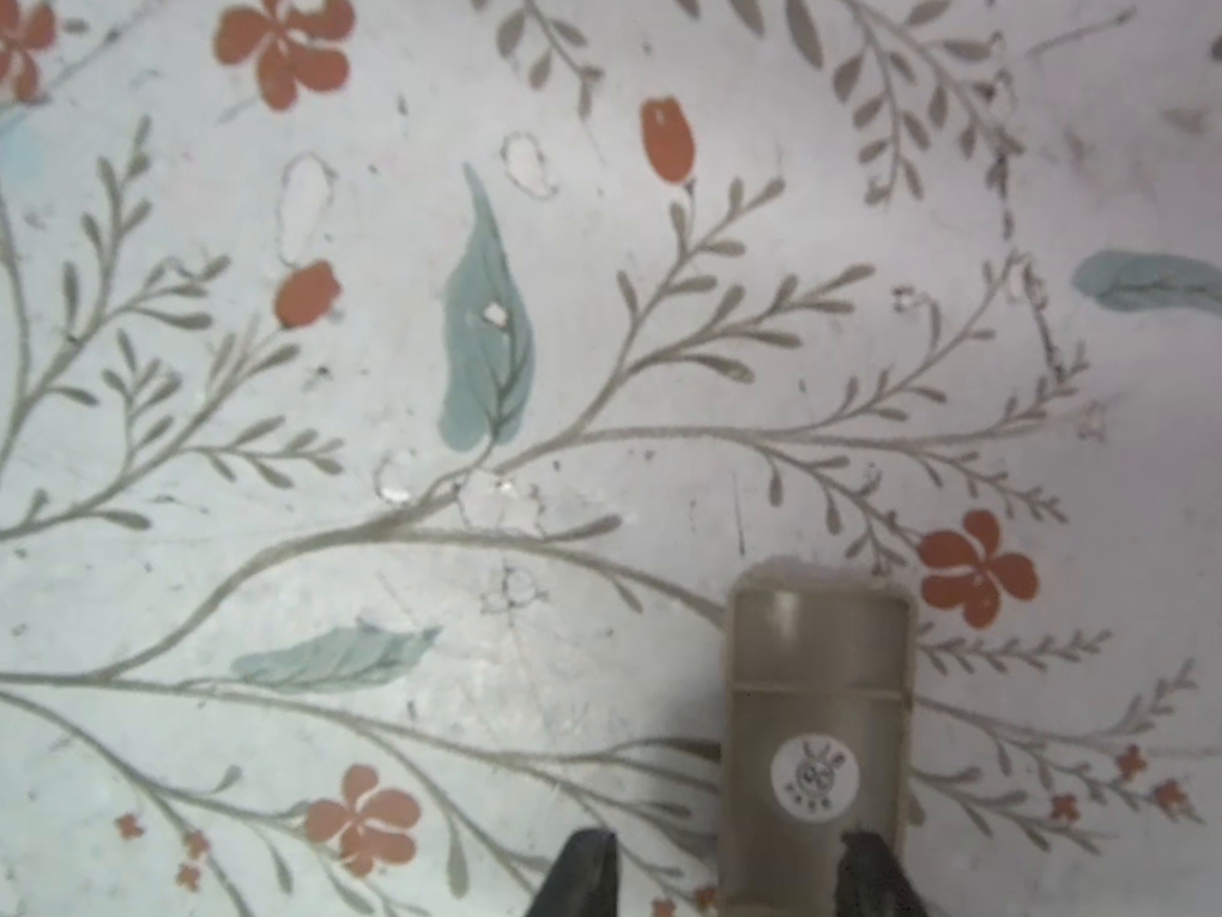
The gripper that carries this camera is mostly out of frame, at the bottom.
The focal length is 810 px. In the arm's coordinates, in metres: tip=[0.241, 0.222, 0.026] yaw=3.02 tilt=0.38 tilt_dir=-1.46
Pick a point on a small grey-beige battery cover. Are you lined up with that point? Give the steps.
Small grey-beige battery cover: pixel (820, 627)
Going straight down, the gripper lands at: (720, 858)
Error right in the picture ≈ 0.012 m
Error up in the picture ≈ 0.027 m
Picture right, in the arm's axes = (cos(yaw), sin(yaw)) = (cos(3.02), sin(3.02)) = (-0.993, 0.121)
Picture up, in the arm's axes = (-sin(yaw), cos(yaw)) = (-0.121, -0.993)
Move = error right × picture right + error up × picture up = 0.012 × (-0.993, 0.121) + 0.027 × (-0.121, -0.993) = (-0.015, -0.025) m
Target = tip + move = (0.241, 0.222) + (-0.015, -0.025) = (0.226, 0.197) m
Distance to move = √((-0.015)² + (-0.025)²) = 0.029 m
Lined up (within 0.02 m)? 0.029 ≥ 0.02, so no
